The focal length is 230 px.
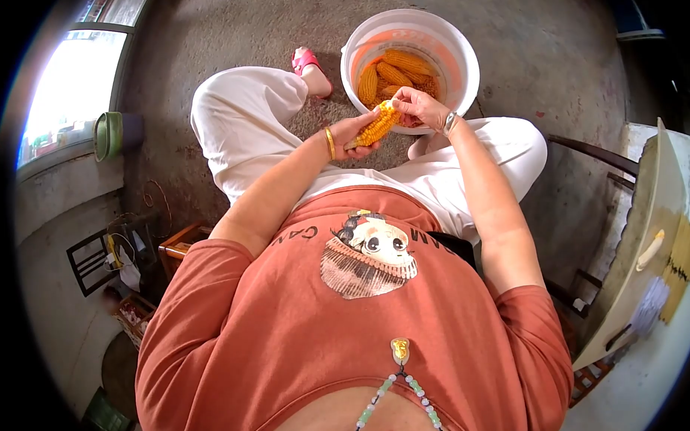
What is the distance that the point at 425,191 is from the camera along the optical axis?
1.318ft

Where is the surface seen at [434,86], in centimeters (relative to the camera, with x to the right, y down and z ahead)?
(28.6, -43.2, 63.4)

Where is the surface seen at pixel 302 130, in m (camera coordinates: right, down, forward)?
(-0.161, -0.313, 0.798)

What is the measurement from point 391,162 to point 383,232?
0.613m

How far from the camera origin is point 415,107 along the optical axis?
1.184 feet

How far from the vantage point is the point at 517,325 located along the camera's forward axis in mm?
169

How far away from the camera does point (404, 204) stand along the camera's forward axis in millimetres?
328

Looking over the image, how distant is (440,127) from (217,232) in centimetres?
39.0

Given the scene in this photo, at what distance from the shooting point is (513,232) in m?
0.273

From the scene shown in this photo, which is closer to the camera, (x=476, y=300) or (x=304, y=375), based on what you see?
(x=304, y=375)

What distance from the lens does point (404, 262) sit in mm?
210

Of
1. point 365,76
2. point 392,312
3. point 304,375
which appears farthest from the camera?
point 365,76

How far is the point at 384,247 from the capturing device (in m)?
0.228

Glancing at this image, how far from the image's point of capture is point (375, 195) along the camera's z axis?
32.6cm

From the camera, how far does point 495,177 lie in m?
0.304

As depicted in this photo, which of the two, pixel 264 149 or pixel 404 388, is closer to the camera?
pixel 404 388

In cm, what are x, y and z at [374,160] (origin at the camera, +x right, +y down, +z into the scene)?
(10.6, -20.0, 80.9)

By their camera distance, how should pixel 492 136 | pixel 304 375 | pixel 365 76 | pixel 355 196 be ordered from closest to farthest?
1. pixel 304 375
2. pixel 355 196
3. pixel 492 136
4. pixel 365 76

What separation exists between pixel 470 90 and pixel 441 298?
476 millimetres

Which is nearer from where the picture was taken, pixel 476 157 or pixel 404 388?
pixel 404 388

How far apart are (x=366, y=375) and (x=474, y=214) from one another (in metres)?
0.314

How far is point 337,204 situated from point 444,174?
23.3cm

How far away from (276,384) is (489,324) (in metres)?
0.182
